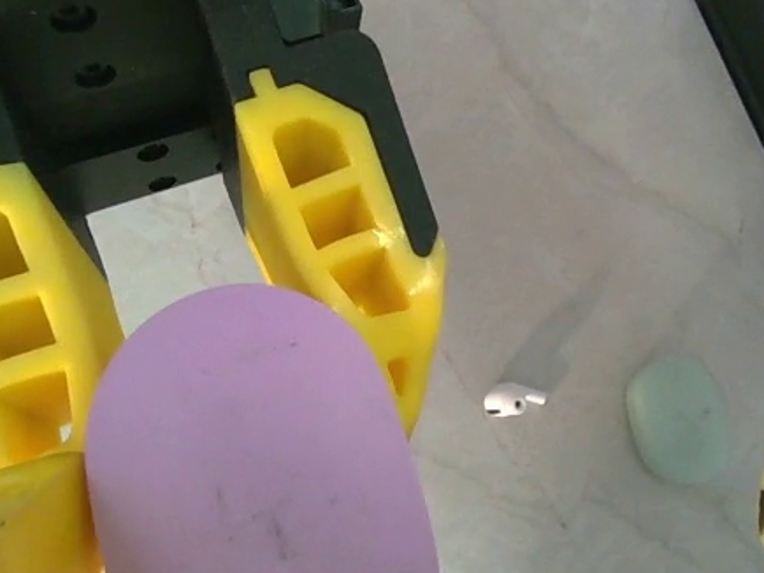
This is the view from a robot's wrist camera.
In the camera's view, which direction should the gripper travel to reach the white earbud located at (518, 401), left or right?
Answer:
Right
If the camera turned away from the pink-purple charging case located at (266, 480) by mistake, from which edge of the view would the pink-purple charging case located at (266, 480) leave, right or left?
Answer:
Left
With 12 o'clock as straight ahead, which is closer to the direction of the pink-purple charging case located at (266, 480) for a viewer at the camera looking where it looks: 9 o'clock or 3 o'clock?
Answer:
9 o'clock
